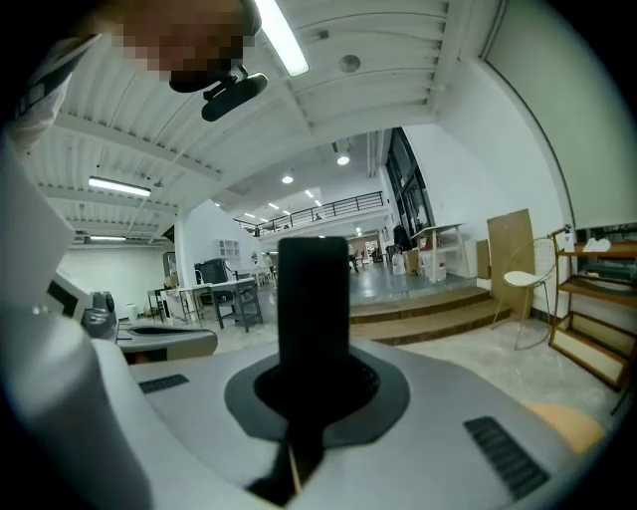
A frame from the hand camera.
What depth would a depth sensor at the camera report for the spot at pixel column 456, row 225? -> The spot at pixel column 456, row 225 sits 154 cm from the camera.
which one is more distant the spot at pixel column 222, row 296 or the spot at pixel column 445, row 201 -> Between the spot at pixel column 222, row 296 and the spot at pixel column 445, row 201, the greater distance from the camera belongs to the spot at pixel column 222, row 296.
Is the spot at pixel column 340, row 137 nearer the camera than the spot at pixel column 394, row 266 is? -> Yes
